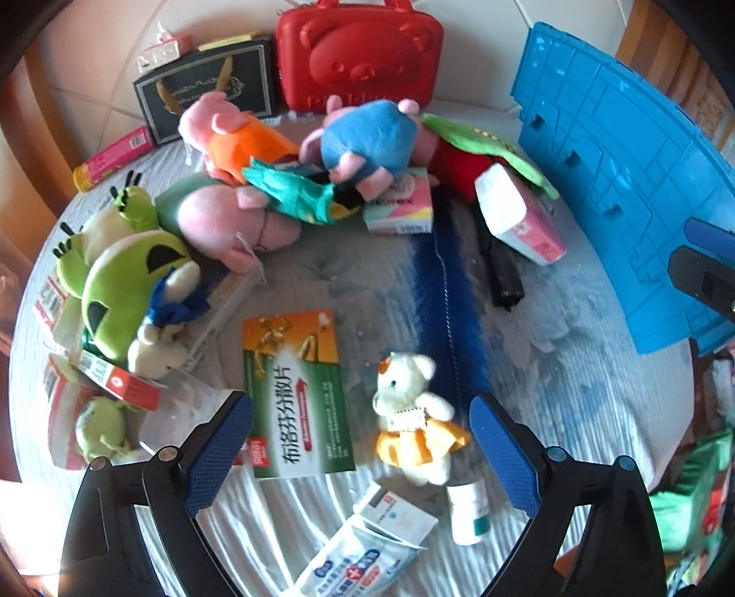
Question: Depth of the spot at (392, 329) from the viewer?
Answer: Looking through the camera, the spot at (392, 329) is about 10.8 in away.

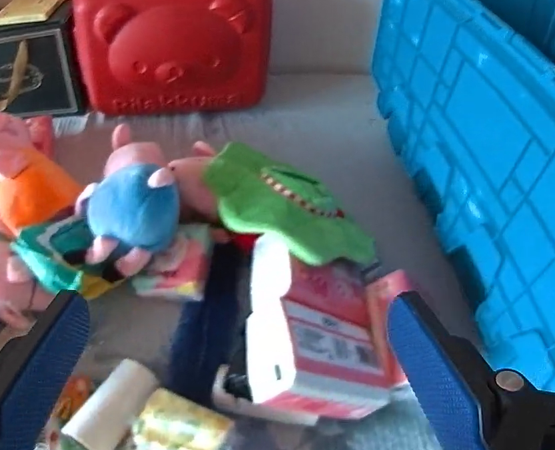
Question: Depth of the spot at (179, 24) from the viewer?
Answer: Looking through the camera, the spot at (179, 24) is about 19.8 in away.

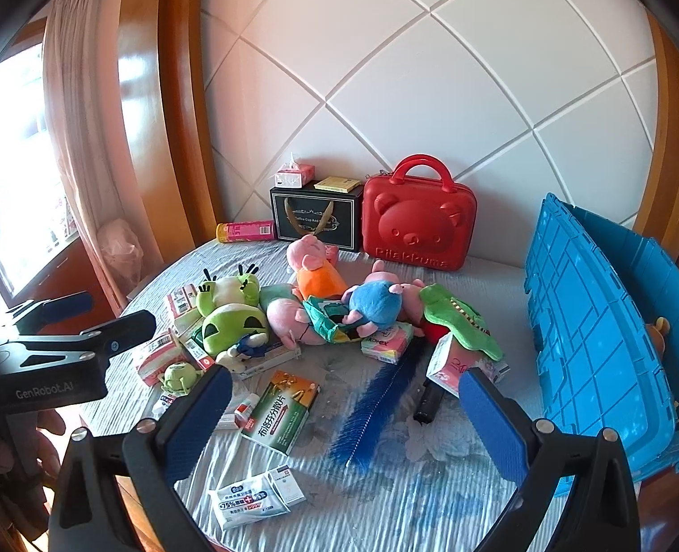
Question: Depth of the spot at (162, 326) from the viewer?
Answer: Looking through the camera, the spot at (162, 326) is about 23.4 in away.

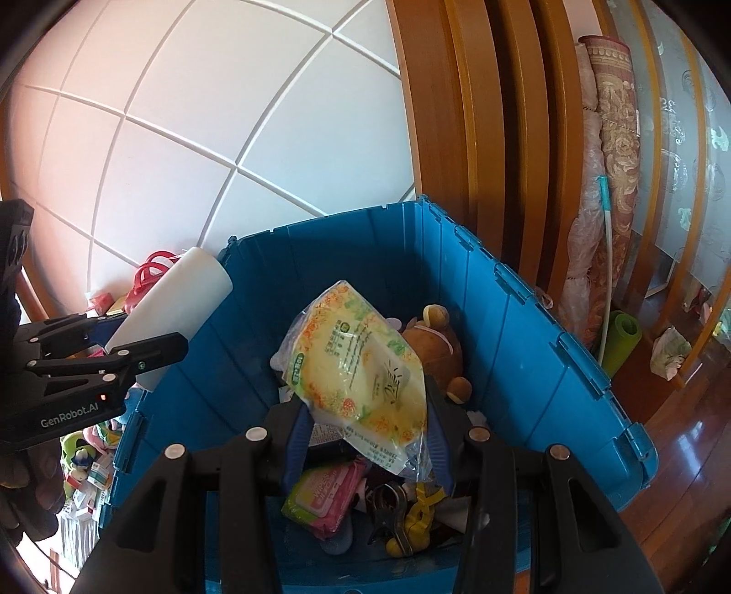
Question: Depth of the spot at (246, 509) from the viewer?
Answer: Looking through the camera, the spot at (246, 509) is about 1.9 in away.

